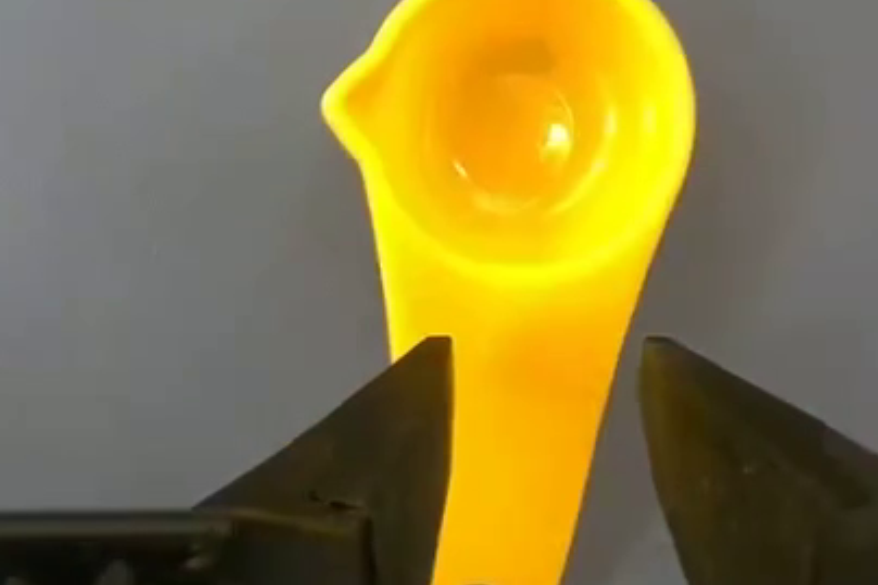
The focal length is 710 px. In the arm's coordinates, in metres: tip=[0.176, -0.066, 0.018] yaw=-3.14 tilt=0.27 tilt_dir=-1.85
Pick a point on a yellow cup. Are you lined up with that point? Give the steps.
Yellow cup: pixel (509, 109)
Going straight down, the gripper lands at: (529, 335)
Gap right in the picture ≈ -0.003 m
Gap up in the picture ≈ 0.043 m
Picture right, in the arm's axes = (cos(yaw), sin(yaw)) = (cos(-3.14), sin(-3.14)) = (-1.000, -0.002)
Picture up, in the arm's axes = (-sin(yaw), cos(yaw)) = (0.002, -1.000)
Move = gap right × picture right + gap up × picture up = -0.003 × (-1.000, -0.002) + 0.043 × (0.002, -1.000) = (0.003, -0.043) m
New position = tip + move = (0.176, -0.066) + (0.003, -0.043) = (0.179, -0.109) m
Length of the move = √(0.003² + (-0.043)²) = 0.043 m
Lined up (within 0.02 m)? 0.043 ≥ 0.02, so no
